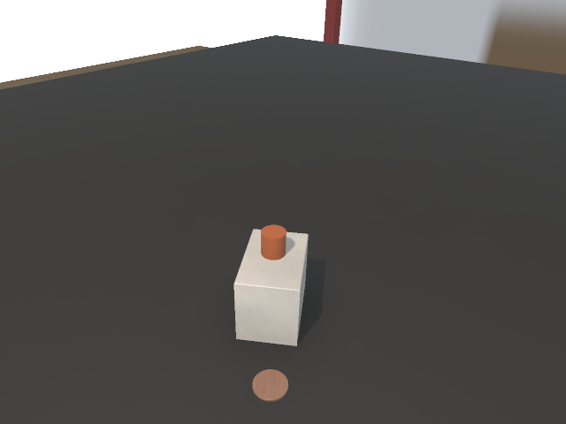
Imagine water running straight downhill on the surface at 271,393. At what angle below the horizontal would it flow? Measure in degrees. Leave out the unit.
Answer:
0
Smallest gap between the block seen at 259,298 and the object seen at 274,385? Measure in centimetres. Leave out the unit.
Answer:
2.5
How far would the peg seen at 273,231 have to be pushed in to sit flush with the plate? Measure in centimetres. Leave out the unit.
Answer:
1.9
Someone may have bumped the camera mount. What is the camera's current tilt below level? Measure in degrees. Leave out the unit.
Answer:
31
